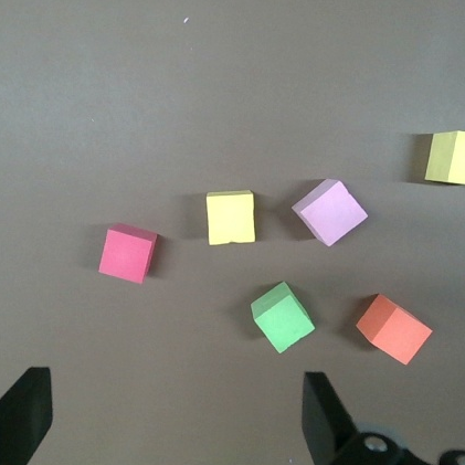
The green block at [281, 316] is where the pink block at [128, 249] has to end up. Which way does it move, left or right? Right.
Horizontally in the photo, is the path from the yellow block at [231, 217] to the pink block at [128, 249] to the right or to the left? Left.
How must the purple block at [329, 211] translate in the camera frame (left/right, up/down, forward/back) to arrive where the pink block at [128, 249] is? 256 mm left, 48 mm down, 13 mm forward.
